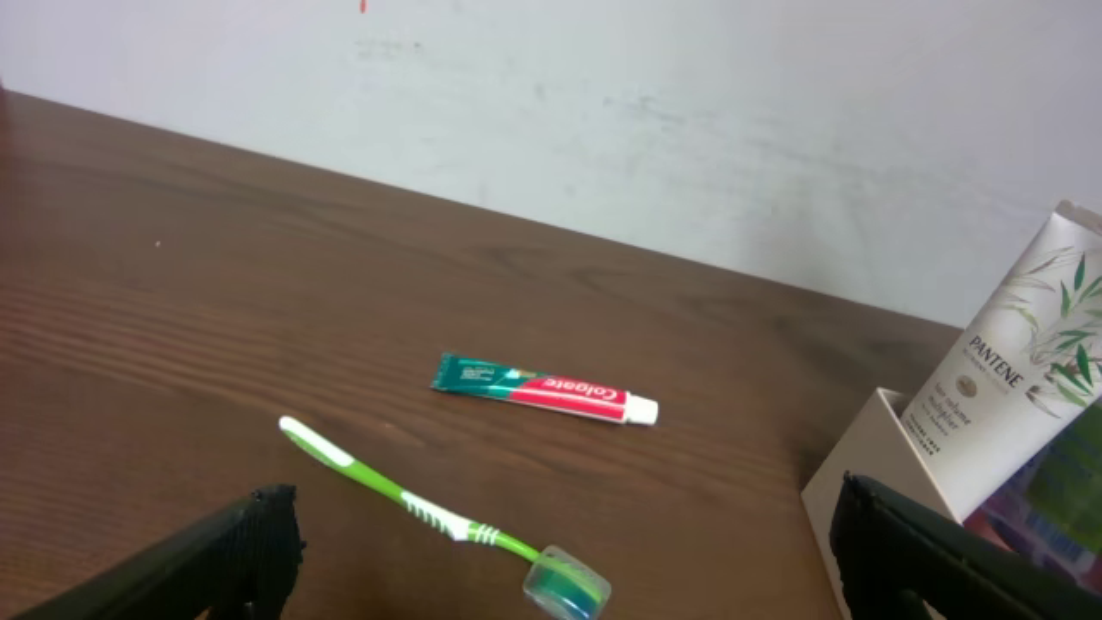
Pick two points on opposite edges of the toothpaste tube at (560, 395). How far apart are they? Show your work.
Actual span ≈ 14.7 cm
Edge pixels: (437, 370), (656, 415)
Apparent span = √((656 - 437)² + (415 - 370)²) = 224 px
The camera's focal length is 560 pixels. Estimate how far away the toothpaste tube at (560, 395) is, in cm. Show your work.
Distance = focal length × actual span / apparent span = 560 × 14.7 / 224 = 36.8 cm
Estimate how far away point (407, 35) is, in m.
0.528
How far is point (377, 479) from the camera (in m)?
0.284
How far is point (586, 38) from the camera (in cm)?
52.1
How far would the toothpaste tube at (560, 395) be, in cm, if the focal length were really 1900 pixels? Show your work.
Distance = focal length × actual span / apparent span = 1900 × 14.7 / 224 = 124.7 cm
